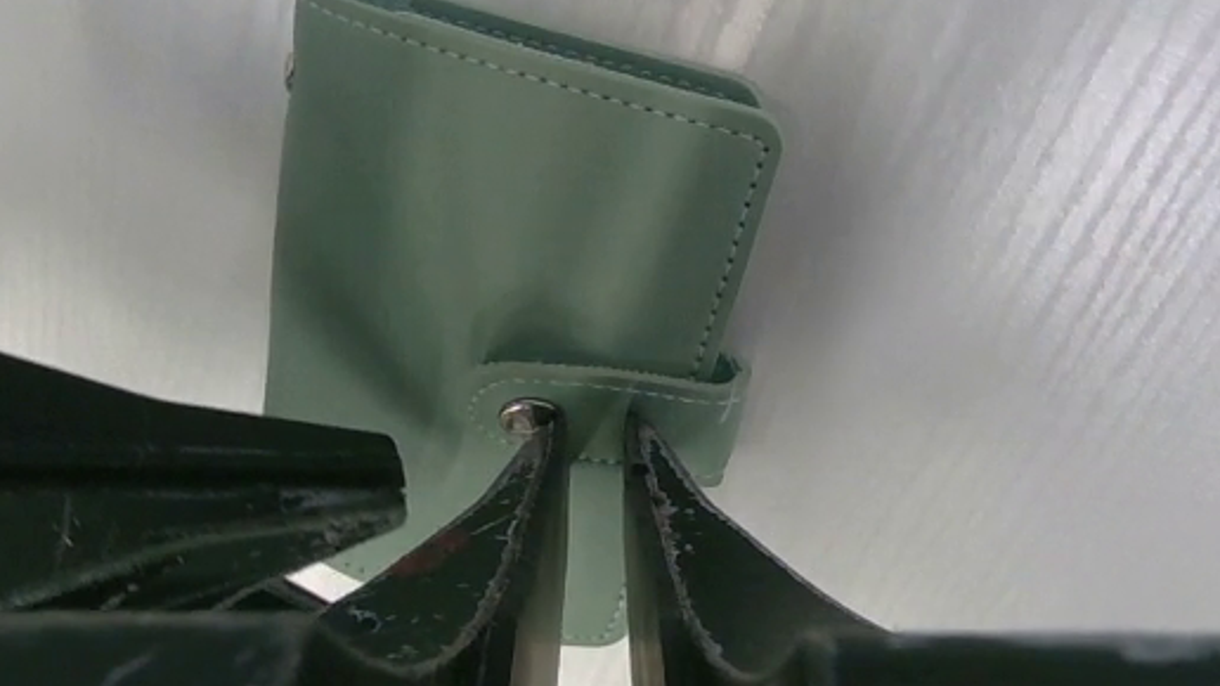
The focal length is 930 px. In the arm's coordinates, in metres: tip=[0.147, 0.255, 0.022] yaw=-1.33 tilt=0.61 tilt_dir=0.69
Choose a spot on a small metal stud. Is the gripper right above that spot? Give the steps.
Small metal stud: at (521, 415)
Where the gripper would land: (597, 439)
Error right in the picture ≈ -0.011 m
Error up in the picture ≈ 0.004 m
Picture right, in the arm's axes = (cos(yaw), sin(yaw)) = (cos(-1.33), sin(-1.33)) = (0.238, -0.971)
Picture up, in the arm's axes = (-sin(yaw), cos(yaw)) = (0.971, 0.238)
Move = error right × picture right + error up × picture up = -0.011 × (0.238, -0.971) + 0.004 × (0.971, 0.238) = (0.001, 0.012) m
Goal = tip + move = (0.147, 0.255) + (0.001, 0.012) = (0.148, 0.267) m
Distance to move = √(0.001² + 0.012²) = 0.012 m
Lined up (within 0.02 m)? 0.012 < 0.02, so yes
